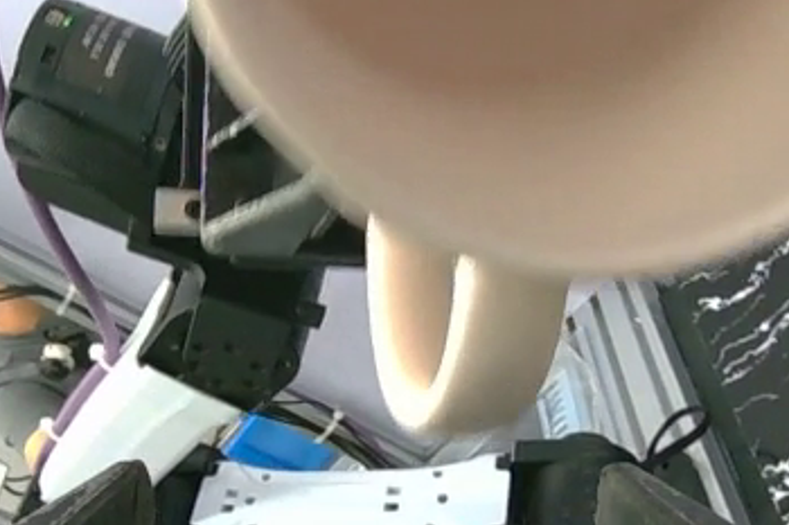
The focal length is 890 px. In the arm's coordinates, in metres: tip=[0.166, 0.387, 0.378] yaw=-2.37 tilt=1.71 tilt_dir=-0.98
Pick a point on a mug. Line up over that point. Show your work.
Mug: pixel (621, 16)
Going straight down, the gripper lands: below the image
Offset right in the image ≈ 0.077 m
Offset up in the image ≈ 0.016 m
Image right, in the arm's axes = (cos(yaw), sin(yaw)) = (cos(-2.37), sin(-2.37)) = (-0.717, -0.697)
Image up, in the arm's axes = (-sin(yaw), cos(yaw)) = (0.697, -0.717)
Move = offset right × image right + offset up × image up = 0.077 × (-0.717, -0.697) + 0.016 × (0.697, -0.717) = (-0.044, -0.065) m
Target = tip + move = (0.166, 0.387) + (-0.044, -0.065) = (0.122, 0.322) m
Distance to move = √((-0.044)² + (-0.065)²) = 0.078 m
Already lined up (within 0.02 m)? 0.078 ≥ 0.02, so no
